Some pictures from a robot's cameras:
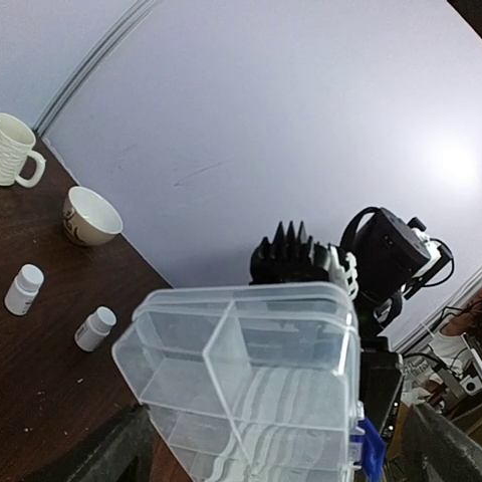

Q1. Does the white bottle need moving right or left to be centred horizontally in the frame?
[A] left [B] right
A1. B

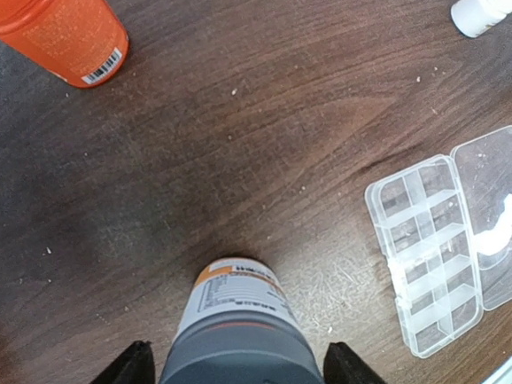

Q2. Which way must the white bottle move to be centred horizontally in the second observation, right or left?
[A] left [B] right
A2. A

